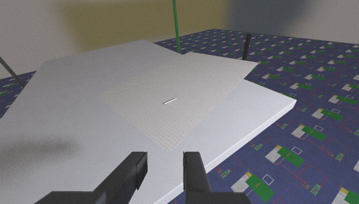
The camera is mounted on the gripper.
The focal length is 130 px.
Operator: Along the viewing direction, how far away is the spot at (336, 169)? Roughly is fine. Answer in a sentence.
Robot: The distance between the camera and the spot at (336, 169) comes out to 38 inches.
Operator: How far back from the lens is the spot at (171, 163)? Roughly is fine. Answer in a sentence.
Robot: In this image, the depth of the spot at (171, 163) is roughly 10 inches.
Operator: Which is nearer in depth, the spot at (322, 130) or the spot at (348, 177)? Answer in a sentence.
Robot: Of the spot at (322, 130) and the spot at (348, 177), the one in front from the camera's view is the spot at (348, 177).
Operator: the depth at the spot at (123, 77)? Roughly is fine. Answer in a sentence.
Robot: The distance from the camera to the spot at (123, 77) is 23 inches.
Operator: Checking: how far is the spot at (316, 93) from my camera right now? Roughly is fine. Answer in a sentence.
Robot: From the viewpoint of this photo, the spot at (316, 93) is 65 inches away.
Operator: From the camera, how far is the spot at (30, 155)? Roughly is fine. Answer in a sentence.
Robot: The estimated depth of the spot at (30, 155) from the camera is 12 inches.
